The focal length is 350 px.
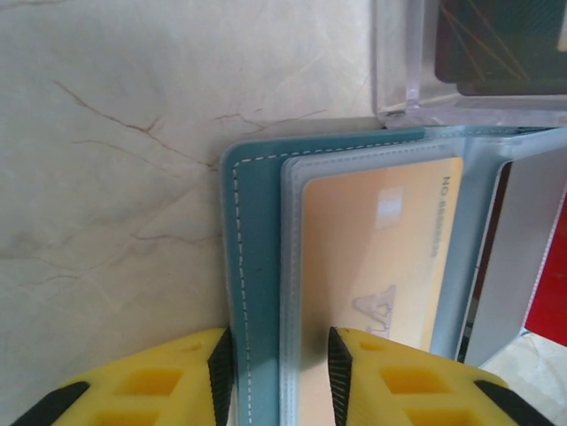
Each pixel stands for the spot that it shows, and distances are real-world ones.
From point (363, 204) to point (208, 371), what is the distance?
2.00 inches

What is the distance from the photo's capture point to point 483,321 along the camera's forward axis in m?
0.13

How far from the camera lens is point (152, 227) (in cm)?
7.4

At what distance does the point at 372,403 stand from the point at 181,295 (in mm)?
48

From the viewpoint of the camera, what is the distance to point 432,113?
0.09m

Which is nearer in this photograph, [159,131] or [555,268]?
[159,131]

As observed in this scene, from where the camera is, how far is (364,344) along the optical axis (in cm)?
7.9

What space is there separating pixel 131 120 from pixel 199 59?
18mm

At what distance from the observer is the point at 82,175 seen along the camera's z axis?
0.212 feet

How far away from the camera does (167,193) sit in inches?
2.87

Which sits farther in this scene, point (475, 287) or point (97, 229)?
point (475, 287)

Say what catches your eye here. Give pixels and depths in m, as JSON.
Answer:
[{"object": "card holder", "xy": [237, 266], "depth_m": 0.081}, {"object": "yellow-tan credit card", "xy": [381, 257], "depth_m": 0.094}]

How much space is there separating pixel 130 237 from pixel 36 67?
3.4cm

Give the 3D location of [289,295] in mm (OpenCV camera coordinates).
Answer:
(3, 20, 85)

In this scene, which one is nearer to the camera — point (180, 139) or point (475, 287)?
point (180, 139)

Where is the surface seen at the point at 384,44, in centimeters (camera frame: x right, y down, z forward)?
(2.6, -4.2, 8.5)

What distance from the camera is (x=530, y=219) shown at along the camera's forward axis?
4.85 inches

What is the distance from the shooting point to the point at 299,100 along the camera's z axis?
80mm
